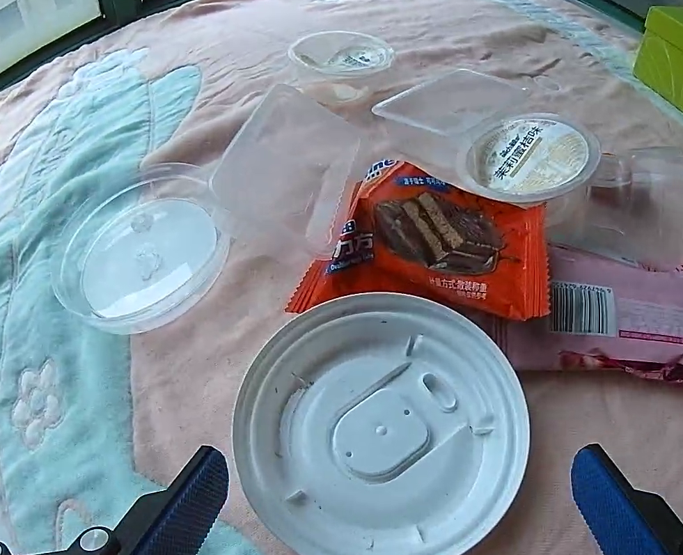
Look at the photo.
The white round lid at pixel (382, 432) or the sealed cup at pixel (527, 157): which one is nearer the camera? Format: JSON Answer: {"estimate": "white round lid"}
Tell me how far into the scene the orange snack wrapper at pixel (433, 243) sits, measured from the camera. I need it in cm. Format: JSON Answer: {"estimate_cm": 15.1}
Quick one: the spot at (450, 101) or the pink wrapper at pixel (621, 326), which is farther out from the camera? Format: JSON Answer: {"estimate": "spot at (450, 101)"}
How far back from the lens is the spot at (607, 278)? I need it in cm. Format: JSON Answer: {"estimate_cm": 15.7}
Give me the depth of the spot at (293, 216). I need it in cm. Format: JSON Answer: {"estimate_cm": 20.4}
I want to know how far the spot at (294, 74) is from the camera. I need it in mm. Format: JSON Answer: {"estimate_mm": 295}
